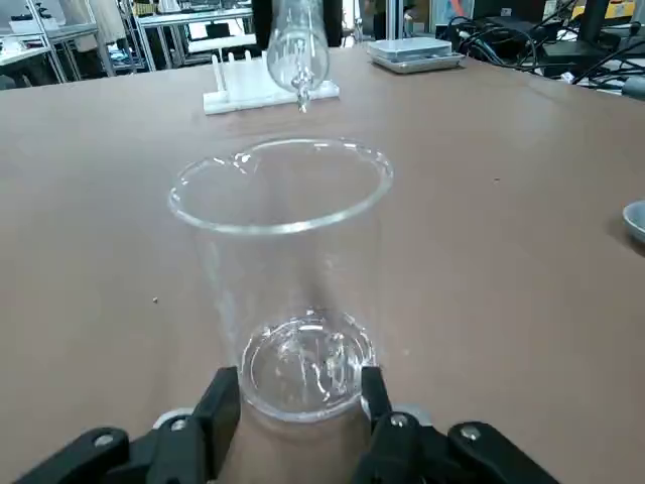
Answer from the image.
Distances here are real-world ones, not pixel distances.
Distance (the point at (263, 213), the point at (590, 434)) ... 16 cm
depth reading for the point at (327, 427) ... 16 cm
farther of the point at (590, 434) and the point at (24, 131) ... The point at (24, 131)
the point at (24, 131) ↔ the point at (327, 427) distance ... 70 cm
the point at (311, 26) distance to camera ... 24 cm
